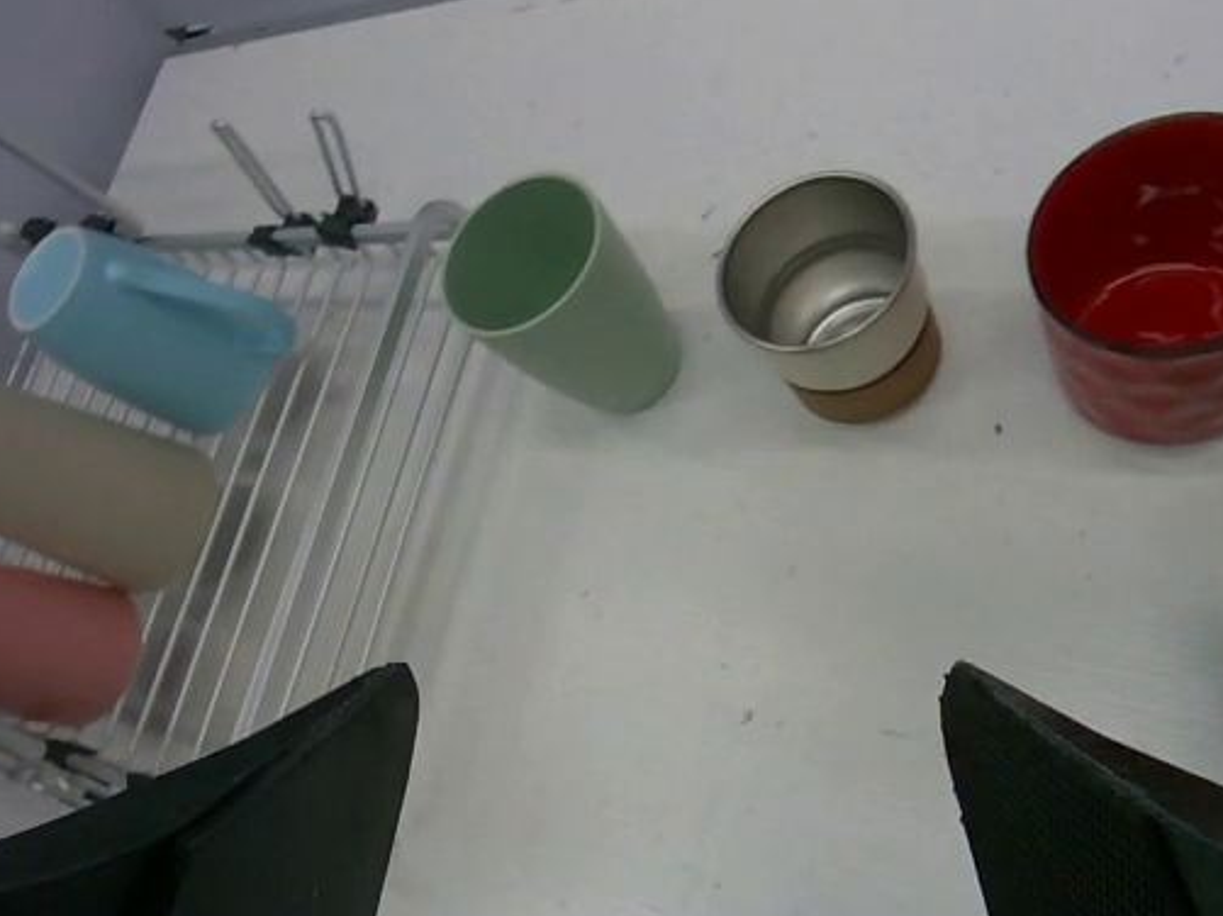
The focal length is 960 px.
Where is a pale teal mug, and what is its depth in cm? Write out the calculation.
Location: (605, 356)
Edge pixels: (476, 210), (661, 394)
Span in the image = sqrt((661 - 476)**2 + (394 - 210)**2) = 261 px
Actual span ~ 11.6 cm
Distance = focal length * actual span / span in the image = 960 * 11.6 / 261 = 42.7 cm
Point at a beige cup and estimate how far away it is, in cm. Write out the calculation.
Location: (113, 500)
Edge pixels: (22, 543), (67, 407)
Span in the image = sqrt((67 - 22)**2 + (543 - 407)**2) = 143 px
Actual span ~ 6.9 cm
Distance = focal length * actual span / span in the image = 960 * 6.9 / 143 = 46.3 cm
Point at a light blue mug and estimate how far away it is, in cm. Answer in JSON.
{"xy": [183, 344], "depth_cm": 48.7}
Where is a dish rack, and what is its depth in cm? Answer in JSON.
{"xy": [286, 610], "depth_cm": 52.4}
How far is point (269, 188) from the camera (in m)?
0.536
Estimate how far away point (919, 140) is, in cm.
45.2
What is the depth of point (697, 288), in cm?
48.0
